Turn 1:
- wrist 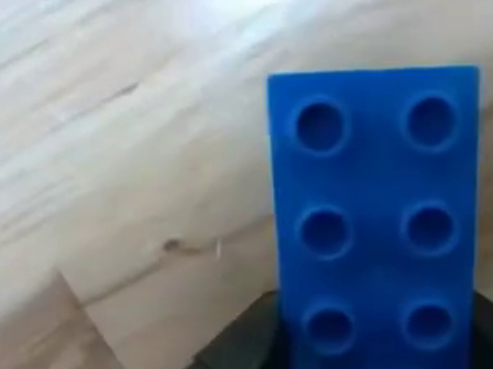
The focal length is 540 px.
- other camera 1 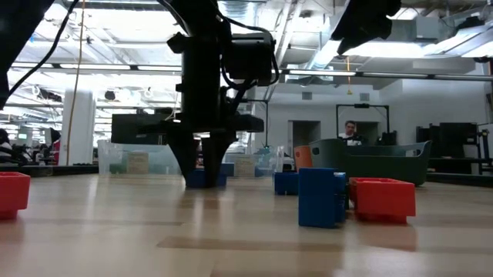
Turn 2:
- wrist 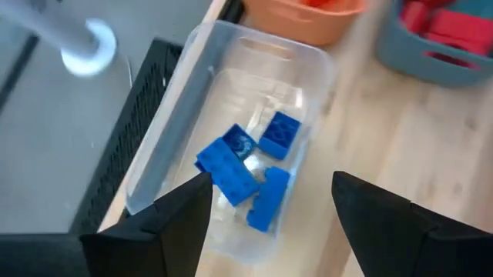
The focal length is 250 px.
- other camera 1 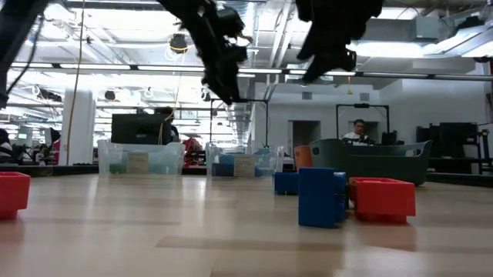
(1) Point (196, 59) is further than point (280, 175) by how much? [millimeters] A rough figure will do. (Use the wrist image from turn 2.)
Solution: That's about 38 mm.
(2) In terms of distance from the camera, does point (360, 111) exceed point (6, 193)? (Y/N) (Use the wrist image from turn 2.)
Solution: N
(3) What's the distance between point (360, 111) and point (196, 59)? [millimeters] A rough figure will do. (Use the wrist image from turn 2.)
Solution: Roughly 199 mm in a straight line.
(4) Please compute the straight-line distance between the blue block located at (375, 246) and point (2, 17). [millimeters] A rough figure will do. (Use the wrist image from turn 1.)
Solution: It comes to 77 mm.
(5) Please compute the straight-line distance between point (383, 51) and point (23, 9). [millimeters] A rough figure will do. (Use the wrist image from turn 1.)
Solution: Close to 64 mm.
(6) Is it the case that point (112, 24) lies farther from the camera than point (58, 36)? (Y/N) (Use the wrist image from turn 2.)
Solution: Y
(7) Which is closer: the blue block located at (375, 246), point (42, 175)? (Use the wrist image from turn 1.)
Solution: Should be the blue block located at (375, 246).
